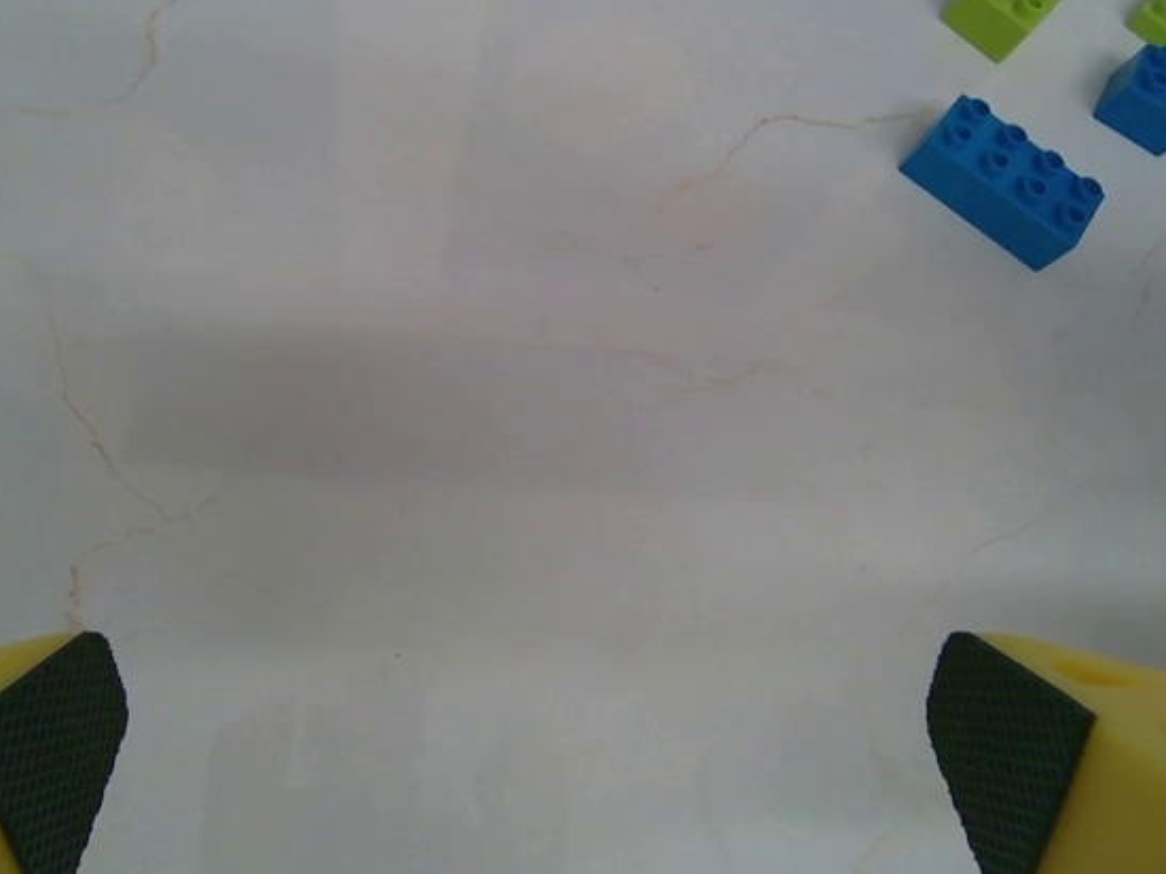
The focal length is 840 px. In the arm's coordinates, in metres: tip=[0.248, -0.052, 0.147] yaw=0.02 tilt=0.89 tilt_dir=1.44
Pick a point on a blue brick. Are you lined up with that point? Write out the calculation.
Blue brick: pixel (978, 164)
Where the gripper would land if lowered vertically: (430, 716)
Offset right in the image ~ 0.189 m
Offset up in the image ~ 0.180 m
Image right, in the arm's axes = (cos(yaw), sin(yaw)) = (cos(0.02), sin(0.02)) = (1.000, 0.020)
Image up, in the arm's axes = (-sin(yaw), cos(yaw)) = (-0.020, 1.000)
Move = offset right * image right + offset up * image up = 0.189 * (1.000, 0.020) + 0.180 * (-0.020, 1.000) = (0.185, 0.184) m
Target = tip + move = (0.248, -0.052) + (0.185, 0.184) = (0.433, 0.132) m
Length of the move = sqrt(0.185**2 + 0.184**2) = 0.261 m
Lined up (within 0.02 m)? 0.261 >= 0.02, so no
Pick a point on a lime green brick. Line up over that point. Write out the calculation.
Lime green brick: pixel (1006, 1)
Where the gripper would land if lowered vertically: (430, 716)
Offset right in the image ~ 0.222 m
Offset up in the image ~ 0.265 m
Image right, in the arm's axes = (cos(yaw), sin(yaw)) = (cos(0.02), sin(0.02)) = (1.000, 0.020)
Image up, in the arm's axes = (-sin(yaw), cos(yaw)) = (-0.020, 1.000)
Move = offset right * image right + offset up * image up = 0.222 * (1.000, 0.020) + 0.265 * (-0.020, 1.000) = (0.217, 0.269) m
Target = tip + move = (0.248, -0.052) + (0.217, 0.269) = (0.465, 0.217) m
Length of the move = sqrt(0.217**2 + 0.269**2) = 0.346 m
Already lined up (within 0.02 m)? 0.346 >= 0.02, so no
